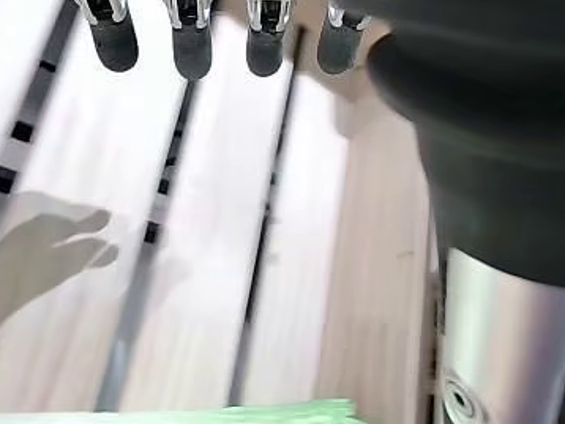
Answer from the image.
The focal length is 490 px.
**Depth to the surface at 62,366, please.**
It's about 8.4 in away.

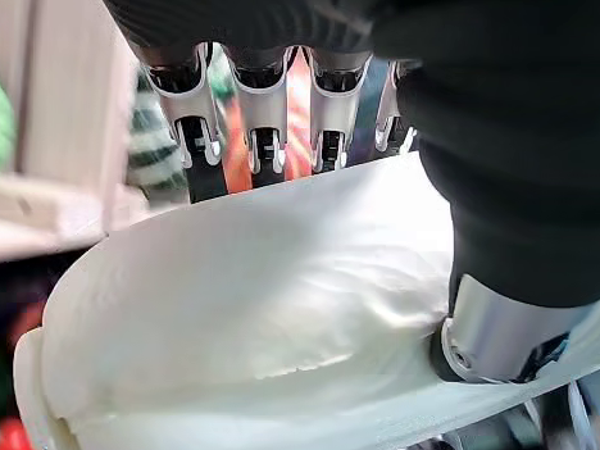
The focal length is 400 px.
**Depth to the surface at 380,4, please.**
It's about 2.2 in away.

